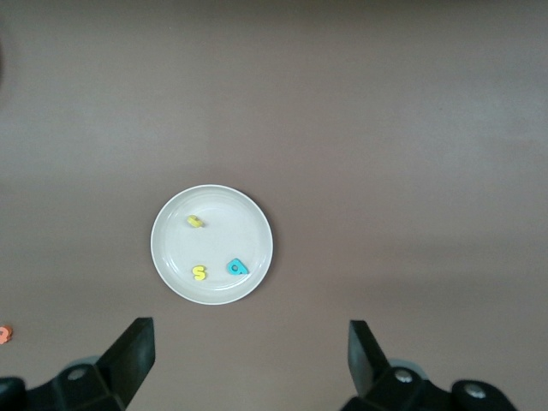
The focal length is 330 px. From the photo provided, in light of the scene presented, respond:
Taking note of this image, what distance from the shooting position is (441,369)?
571 mm

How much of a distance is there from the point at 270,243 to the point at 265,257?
2.5cm

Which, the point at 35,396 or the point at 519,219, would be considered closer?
the point at 35,396

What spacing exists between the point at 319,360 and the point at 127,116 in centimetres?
52.8

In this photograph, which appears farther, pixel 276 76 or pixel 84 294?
pixel 84 294

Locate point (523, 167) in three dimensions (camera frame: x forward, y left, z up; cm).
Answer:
(53.4, -40.3, 6.4)

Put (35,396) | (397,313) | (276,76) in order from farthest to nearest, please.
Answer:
(397,313) > (276,76) > (35,396)

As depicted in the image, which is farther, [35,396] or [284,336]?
[284,336]

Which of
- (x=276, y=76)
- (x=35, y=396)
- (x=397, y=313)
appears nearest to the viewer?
(x=35, y=396)

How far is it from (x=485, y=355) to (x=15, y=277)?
0.83m

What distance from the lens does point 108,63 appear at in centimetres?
53.5

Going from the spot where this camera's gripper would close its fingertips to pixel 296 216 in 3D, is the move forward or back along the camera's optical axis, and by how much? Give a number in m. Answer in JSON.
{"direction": "forward", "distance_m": 0.389}

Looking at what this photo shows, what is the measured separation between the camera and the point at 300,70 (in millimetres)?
528

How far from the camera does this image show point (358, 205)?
548mm

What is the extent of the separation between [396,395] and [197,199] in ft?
1.59

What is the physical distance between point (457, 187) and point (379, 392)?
525mm

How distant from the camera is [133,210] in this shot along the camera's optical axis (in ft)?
1.83

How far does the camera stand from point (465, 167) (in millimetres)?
537

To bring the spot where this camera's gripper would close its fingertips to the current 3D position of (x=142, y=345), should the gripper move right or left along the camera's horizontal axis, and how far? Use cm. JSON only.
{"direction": "left", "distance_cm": 4.5}

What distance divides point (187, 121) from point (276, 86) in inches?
6.12

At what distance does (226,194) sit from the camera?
0.54 meters

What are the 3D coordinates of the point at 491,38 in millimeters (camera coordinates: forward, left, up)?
(516, -338, 264)

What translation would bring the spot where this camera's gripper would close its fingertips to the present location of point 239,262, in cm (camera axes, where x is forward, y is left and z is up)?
(39.2, 5.1, -3.3)

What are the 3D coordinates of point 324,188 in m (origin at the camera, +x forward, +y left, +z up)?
(0.546, -0.080, 0.030)

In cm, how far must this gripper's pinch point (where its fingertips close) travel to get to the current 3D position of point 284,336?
44.4

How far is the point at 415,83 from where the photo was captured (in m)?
0.53

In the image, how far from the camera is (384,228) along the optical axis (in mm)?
550
